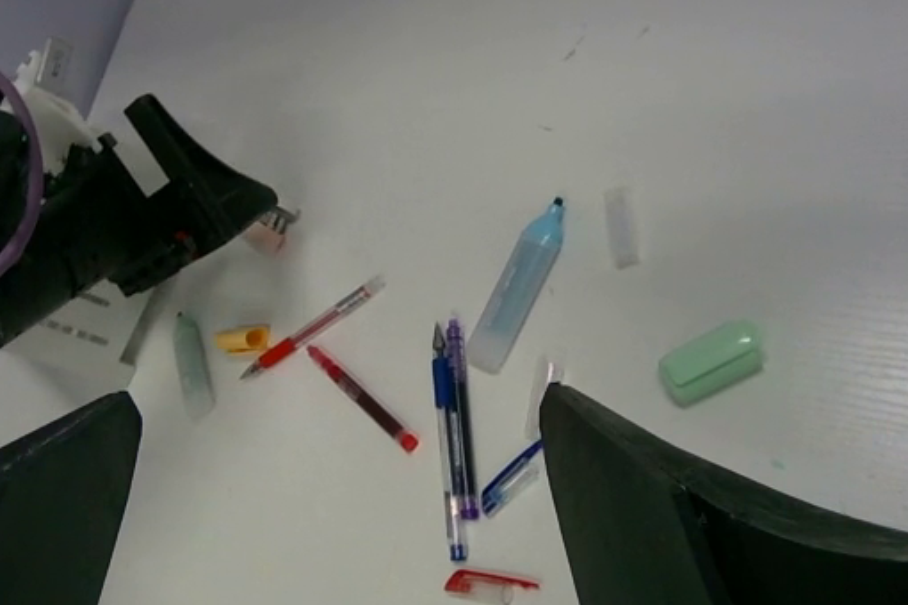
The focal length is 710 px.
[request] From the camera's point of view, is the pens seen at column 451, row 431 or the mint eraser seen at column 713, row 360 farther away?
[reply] The pens.
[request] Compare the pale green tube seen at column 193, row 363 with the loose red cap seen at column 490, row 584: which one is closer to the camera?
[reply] The loose red cap.
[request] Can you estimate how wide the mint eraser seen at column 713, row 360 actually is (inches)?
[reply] 1.0 in.
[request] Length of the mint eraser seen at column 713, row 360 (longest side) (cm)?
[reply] 4.6 cm.
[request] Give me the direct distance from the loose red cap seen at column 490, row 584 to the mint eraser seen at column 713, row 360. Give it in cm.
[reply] 15.4 cm.
